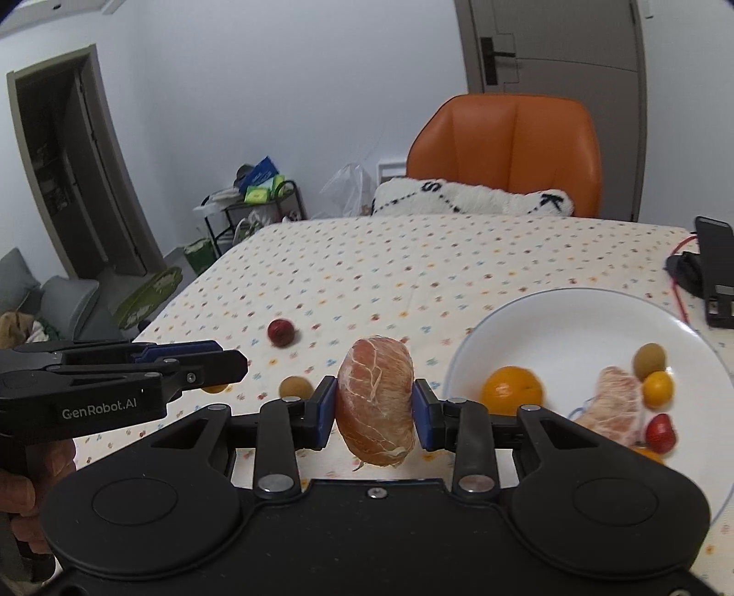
- Estimate the real-world distance between the green-brown fruit near (x=649, y=359) and point (x=390, y=226). I need it in cm. Answer in a sentence.
- The actual distance between the green-brown fruit near (x=649, y=359) and point (x=390, y=226) is close to 37.7 cm.
- The brown round fruit near (x=295, y=386) and the white plate near (x=569, y=317): distance? I need it in cm. Answer in a sentence.
- The brown round fruit near (x=295, y=386) and the white plate near (x=569, y=317) are 21.0 cm apart.
- what depth is the brown round fruit near (x=295, y=386) at
I need it in cm. Answer in a sentence.
- Along the camera's viewing axis, the brown round fruit near (x=295, y=386) is 23.5 cm out.
- In this image, which is closer: the small yellow fruit near (x=657, y=389) or the white plate near (x=569, y=317)? Answer in a sentence.
- Between the small yellow fruit near (x=657, y=389) and the white plate near (x=569, y=317), the one more in the foreground is the small yellow fruit.
